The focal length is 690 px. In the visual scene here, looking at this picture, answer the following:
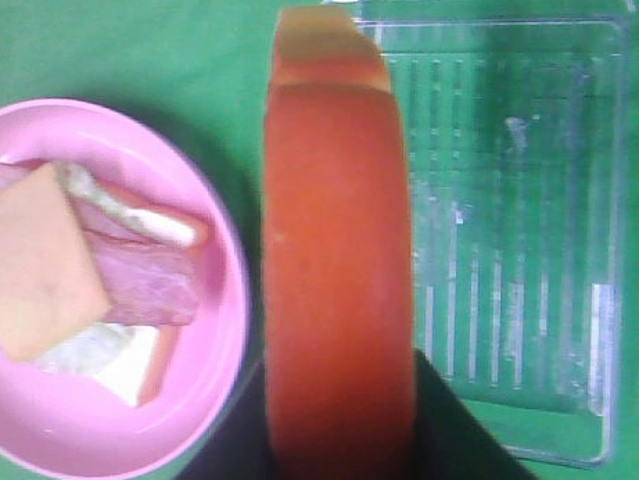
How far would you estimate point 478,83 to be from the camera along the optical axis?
343 mm

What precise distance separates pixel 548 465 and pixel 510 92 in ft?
0.610

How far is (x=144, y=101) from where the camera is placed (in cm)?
39.2

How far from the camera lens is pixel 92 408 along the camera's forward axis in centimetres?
41.2

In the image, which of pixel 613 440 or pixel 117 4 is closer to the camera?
pixel 613 440

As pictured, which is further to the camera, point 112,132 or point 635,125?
point 112,132

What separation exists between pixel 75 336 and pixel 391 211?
13.43 inches

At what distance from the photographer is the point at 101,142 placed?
15.46 inches

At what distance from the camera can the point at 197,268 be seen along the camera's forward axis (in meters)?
0.373

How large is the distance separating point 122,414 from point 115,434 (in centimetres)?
1.2

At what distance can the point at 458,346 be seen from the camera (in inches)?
13.91

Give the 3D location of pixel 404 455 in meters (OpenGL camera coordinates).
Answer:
(0.010, -0.025, -0.081)

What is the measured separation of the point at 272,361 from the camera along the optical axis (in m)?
0.079

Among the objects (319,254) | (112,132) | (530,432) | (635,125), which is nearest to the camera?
(319,254)

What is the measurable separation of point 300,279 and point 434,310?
28.8 centimetres

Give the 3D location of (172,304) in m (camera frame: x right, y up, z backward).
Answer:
(-0.076, -0.033, -0.361)

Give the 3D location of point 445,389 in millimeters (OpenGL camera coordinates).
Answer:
(19, -22, -103)

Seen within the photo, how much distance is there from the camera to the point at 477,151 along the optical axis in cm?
34.6

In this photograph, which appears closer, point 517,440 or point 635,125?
point 635,125

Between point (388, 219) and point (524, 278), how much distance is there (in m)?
0.283

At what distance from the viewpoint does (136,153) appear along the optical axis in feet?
1.273

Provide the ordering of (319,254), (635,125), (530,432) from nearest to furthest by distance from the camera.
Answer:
(319,254) < (635,125) < (530,432)

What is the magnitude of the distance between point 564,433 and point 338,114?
1.018 ft
